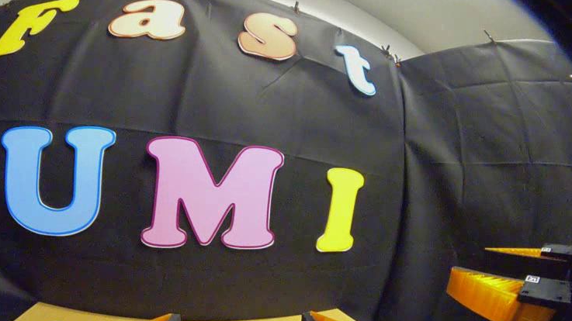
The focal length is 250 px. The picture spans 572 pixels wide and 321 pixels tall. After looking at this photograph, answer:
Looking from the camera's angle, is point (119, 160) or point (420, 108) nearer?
point (119, 160)

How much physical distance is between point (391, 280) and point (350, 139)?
2.214 ft

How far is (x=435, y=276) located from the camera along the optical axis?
0.755 m

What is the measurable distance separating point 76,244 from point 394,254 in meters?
1.148

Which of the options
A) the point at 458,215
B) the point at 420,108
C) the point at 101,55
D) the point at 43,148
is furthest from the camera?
the point at 420,108

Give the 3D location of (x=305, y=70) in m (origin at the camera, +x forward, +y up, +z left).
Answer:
(0.846, 0.369, -0.078)

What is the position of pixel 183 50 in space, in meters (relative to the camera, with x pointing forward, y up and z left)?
(0.637, 0.385, 0.280)

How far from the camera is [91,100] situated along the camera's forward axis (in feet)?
1.645

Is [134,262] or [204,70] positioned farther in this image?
[204,70]

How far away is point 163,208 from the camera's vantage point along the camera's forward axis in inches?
22.28

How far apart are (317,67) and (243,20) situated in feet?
1.096

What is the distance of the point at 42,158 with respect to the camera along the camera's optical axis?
41.6cm

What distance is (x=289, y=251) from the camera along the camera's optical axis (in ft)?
2.373

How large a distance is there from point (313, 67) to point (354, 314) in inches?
43.59

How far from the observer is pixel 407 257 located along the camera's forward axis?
34.21 inches

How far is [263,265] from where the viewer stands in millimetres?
687

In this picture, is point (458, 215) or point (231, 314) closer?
point (231, 314)

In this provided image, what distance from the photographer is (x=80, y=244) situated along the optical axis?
1.507ft

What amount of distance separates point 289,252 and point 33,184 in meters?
0.782

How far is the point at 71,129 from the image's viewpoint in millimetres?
466

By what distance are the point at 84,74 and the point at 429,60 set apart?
140.2cm

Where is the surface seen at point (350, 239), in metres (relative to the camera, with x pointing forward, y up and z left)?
(0.826, -0.305, -0.234)

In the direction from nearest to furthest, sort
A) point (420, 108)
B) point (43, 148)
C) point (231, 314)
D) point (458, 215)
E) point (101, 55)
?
point (43, 148) < point (101, 55) < point (231, 314) < point (458, 215) < point (420, 108)
